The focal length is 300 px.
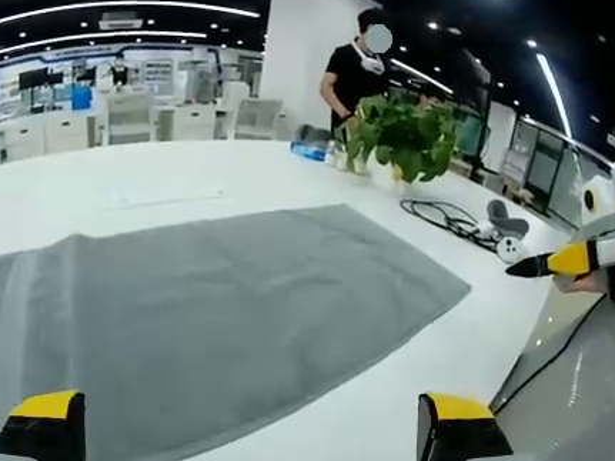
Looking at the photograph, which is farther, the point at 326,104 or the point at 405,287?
the point at 326,104

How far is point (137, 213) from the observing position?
46.3cm

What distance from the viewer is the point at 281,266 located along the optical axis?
0.406 metres

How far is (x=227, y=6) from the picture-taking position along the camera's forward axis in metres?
4.081

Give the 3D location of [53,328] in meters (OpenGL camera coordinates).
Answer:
(-0.250, -0.093, -0.209)

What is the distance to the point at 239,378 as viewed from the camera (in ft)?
0.758

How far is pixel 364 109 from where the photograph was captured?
88.5 cm

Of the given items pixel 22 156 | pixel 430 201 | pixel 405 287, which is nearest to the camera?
pixel 405 287

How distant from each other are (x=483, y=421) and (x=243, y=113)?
296.1 centimetres

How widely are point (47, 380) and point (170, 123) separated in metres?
2.755

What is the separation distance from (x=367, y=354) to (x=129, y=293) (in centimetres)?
26.9

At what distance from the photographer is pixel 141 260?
348 mm

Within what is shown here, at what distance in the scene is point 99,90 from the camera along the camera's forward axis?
7.792ft

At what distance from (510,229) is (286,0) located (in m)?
3.956

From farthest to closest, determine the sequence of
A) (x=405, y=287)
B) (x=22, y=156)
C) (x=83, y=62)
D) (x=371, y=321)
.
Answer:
(x=83, y=62)
(x=22, y=156)
(x=405, y=287)
(x=371, y=321)

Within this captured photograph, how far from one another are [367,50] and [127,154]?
1498 mm

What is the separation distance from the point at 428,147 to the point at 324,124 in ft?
8.626

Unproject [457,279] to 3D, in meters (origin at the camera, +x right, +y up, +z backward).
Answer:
(0.269, -0.078, -0.485)

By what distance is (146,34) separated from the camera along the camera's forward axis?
469.9 centimetres

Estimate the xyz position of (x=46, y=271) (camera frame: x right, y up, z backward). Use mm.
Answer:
(-329, -45, -276)

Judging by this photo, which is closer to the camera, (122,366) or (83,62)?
(122,366)

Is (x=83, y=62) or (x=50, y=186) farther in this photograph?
(x=83, y=62)

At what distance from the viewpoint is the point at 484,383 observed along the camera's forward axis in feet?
0.903
